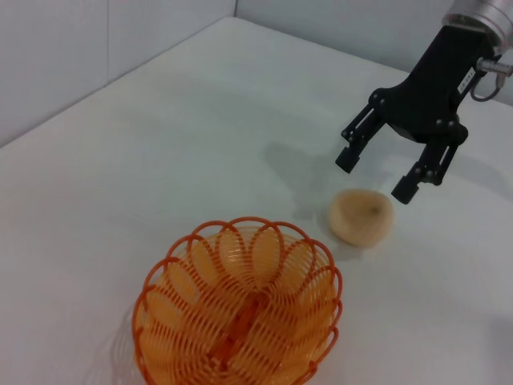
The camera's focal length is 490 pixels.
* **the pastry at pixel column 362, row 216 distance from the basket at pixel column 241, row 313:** 7in.
